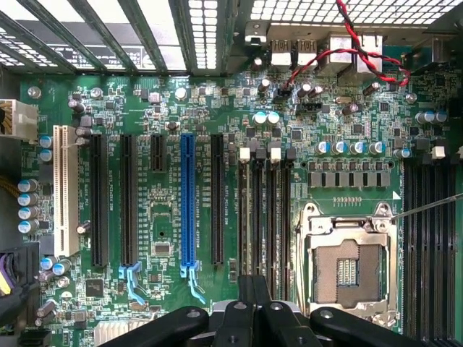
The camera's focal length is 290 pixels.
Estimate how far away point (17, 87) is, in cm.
19.5
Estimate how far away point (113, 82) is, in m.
0.200
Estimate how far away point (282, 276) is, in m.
0.207
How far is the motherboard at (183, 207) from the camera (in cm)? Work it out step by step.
True size ≈ 27.0 cm
Edge pixels: (30, 211), (404, 203)
Size in pixels = √((404 - 30)² + (211 - 203)²) = 374 px
Distance = focal length × true size / size in pixels = 290 × 27.0 / 374 = 20.9 cm
